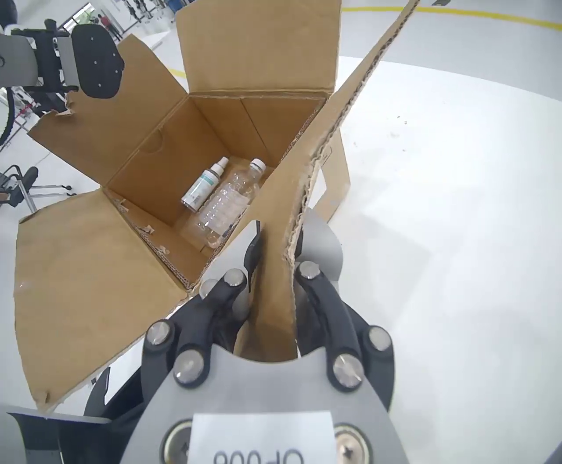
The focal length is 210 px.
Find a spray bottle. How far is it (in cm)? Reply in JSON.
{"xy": [204, 184], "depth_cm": 42.2}
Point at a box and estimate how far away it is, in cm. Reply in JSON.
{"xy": [144, 145], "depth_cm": 35.6}
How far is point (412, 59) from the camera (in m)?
1.31
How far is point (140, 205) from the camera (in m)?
0.39
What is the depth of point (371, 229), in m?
0.30
